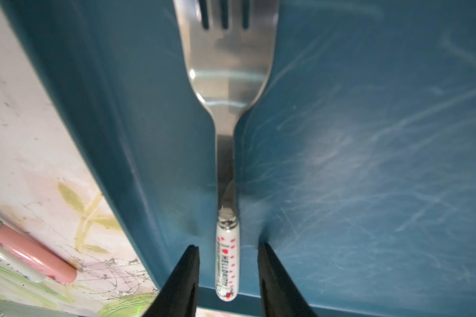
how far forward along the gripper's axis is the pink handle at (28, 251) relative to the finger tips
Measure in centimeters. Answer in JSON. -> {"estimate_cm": 3.1}
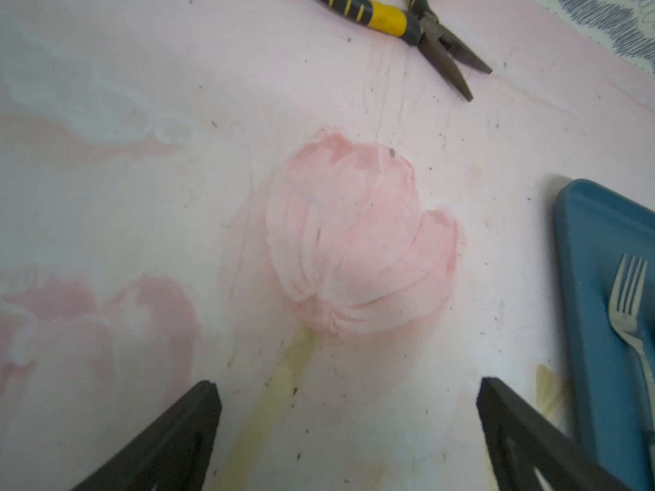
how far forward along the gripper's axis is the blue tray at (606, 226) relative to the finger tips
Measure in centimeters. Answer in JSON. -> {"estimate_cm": 12.7}
